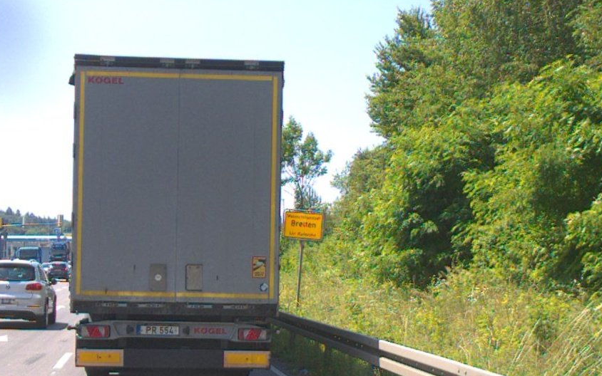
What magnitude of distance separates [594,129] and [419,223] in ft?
29.8

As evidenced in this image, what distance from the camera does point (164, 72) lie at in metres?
13.8

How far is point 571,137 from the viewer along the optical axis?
65.2ft

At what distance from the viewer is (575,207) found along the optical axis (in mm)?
20934

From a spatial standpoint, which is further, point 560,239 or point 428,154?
point 428,154

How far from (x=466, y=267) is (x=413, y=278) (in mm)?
1458

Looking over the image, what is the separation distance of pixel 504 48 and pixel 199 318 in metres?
22.0

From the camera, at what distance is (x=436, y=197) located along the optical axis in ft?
95.1

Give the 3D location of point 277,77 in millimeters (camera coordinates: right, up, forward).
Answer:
(-287, 1264, 14007)

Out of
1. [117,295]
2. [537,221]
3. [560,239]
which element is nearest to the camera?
[117,295]

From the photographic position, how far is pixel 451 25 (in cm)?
3823

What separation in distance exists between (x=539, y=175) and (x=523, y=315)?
345 cm

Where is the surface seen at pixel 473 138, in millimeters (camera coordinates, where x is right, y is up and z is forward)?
(4286, 1151, 29385)

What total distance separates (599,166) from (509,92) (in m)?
11.5

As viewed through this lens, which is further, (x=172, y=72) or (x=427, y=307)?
(x=427, y=307)

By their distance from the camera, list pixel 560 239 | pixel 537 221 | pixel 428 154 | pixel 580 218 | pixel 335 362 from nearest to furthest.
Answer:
pixel 335 362, pixel 580 218, pixel 560 239, pixel 537 221, pixel 428 154

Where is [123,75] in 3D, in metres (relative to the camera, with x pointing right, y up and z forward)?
(-2.13, 1.29, 13.78)

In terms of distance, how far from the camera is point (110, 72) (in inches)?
539

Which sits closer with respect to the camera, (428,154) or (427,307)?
(427,307)

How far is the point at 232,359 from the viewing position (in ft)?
45.3

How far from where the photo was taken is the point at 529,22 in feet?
122

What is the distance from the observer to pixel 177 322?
16.9 metres

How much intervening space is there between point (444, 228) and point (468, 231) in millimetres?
1355
